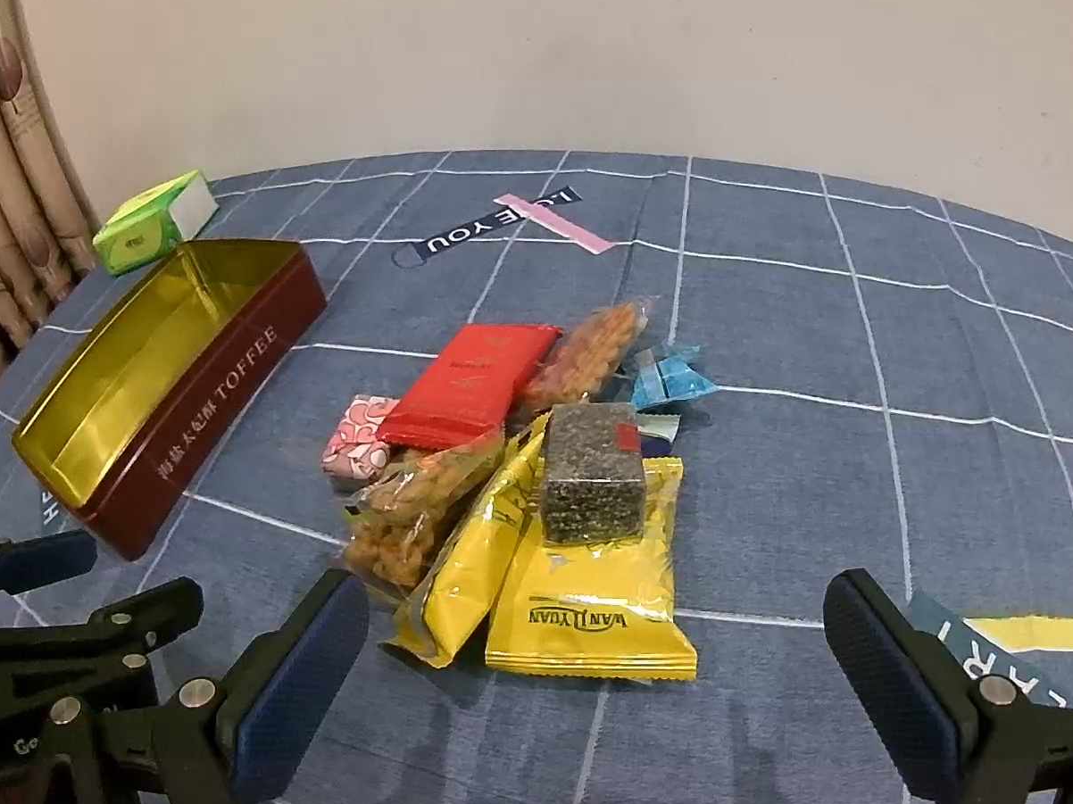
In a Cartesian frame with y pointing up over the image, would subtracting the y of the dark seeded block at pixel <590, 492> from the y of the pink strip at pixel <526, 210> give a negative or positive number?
Positive.
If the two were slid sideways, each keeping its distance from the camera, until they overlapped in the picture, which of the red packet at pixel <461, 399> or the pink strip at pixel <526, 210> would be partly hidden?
The pink strip.
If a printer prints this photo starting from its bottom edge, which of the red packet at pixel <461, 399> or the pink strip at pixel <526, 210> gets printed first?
The red packet.
